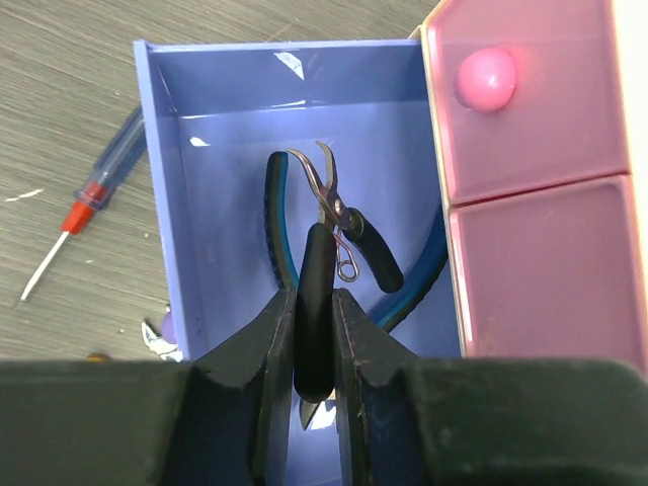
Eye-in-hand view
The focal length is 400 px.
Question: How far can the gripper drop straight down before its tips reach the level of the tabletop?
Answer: approx. 16.3 cm

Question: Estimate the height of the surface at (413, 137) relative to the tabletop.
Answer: approx. 8.6 cm

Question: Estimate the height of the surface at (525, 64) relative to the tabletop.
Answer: approx. 21.2 cm

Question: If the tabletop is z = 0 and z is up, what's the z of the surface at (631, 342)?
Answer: approx. 23.5 cm

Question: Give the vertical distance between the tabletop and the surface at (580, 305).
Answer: approx. 22.1 cm

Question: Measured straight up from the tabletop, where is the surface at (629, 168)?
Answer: approx. 23.9 cm

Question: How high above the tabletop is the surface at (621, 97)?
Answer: approx. 23.8 cm

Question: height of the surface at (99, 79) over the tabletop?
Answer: approx. 0.0 cm

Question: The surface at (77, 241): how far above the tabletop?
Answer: approx. 0.0 cm

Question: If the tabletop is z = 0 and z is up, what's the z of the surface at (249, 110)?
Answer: approx. 8.8 cm

